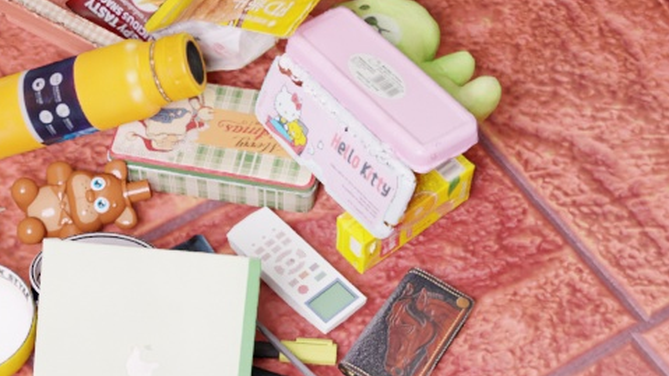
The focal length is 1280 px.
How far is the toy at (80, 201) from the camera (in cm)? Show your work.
Opposite edges: (17, 205), (149, 184)
Physical size parallel to the image plane ≈ 12.6 cm
Size in the image = √((149 - 17)² + (205 - 184)²) = 134 px
Distance = focal length × physical size / size in the image = 1280 × 12.6 / 134 = 120.4 cm
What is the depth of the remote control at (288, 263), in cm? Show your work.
Opposite edges: (241, 221), (347, 318)
Physical size parallel to the image plane ≈ 13.3 cm
Size in the image = √((347 - 241)² + (318 - 221)²) = 144 px
Distance = focal length × physical size / size in the image = 1280 × 13.3 / 144 = 118.2 cm
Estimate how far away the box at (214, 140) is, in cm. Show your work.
Opposite edges: (110, 148), (316, 180)
Physical size parallel to the image plane ≈ 20.4 cm
Size in the image = √((316 - 110)² + (180 - 148)²) = 208 px
Distance = focal length × physical size / size in the image = 1280 × 20.4 / 208 = 125.5 cm
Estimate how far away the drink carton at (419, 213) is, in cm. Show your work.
Opposite edges: (339, 252), (471, 162)
Physical size parallel to the image plane ≈ 14.9 cm
Size in the image = √((471 - 339)² + (252 - 162)²) = 160 px
Distance = focal length × physical size / size in the image = 1280 × 14.9 / 160 = 119.2 cm
